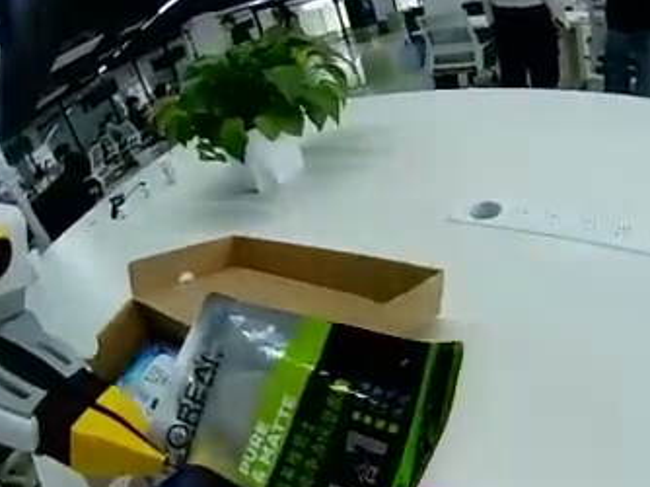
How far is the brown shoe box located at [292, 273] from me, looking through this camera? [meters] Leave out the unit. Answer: 0.458
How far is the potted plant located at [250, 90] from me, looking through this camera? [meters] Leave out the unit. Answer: 0.660
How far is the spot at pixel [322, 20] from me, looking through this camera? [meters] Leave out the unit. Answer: 5.648
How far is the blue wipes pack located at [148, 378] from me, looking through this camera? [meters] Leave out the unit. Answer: 0.382
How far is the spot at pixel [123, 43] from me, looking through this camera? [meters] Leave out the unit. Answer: 5.441
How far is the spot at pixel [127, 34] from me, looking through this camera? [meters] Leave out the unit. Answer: 5.401
